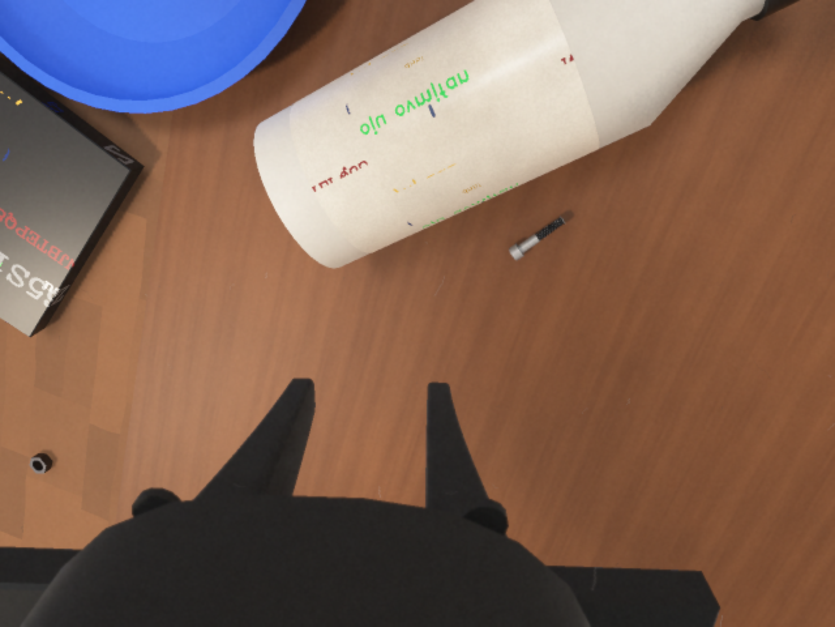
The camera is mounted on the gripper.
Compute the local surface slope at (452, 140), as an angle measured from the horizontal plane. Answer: About 15°
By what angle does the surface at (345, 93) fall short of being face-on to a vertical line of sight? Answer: About 45°
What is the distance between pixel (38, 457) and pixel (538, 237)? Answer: About 0.29m
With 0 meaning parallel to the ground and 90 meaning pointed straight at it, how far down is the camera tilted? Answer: About 70°
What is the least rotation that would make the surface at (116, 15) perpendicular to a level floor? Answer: About 90°
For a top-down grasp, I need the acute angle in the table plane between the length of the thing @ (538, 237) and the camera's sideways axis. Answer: About 38°
